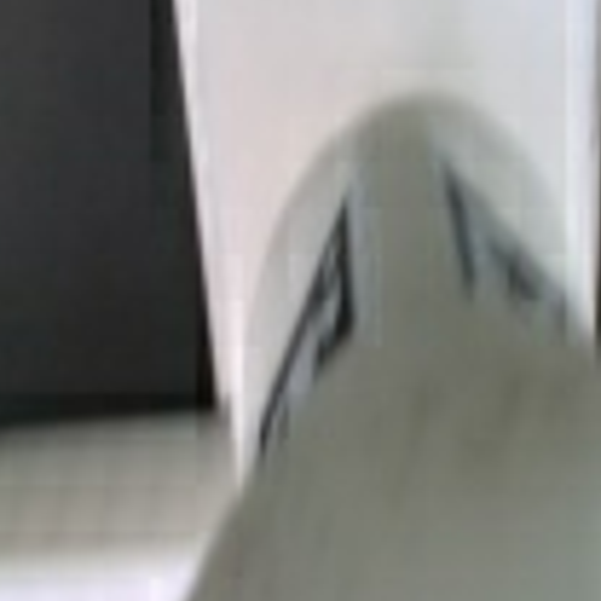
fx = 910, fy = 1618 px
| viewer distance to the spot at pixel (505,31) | 13.2 cm |
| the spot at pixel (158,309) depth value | 21.7 cm |
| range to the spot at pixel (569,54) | 13.1 cm |
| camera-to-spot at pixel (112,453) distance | 21.8 cm |
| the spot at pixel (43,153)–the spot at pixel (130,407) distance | 3.8 cm |
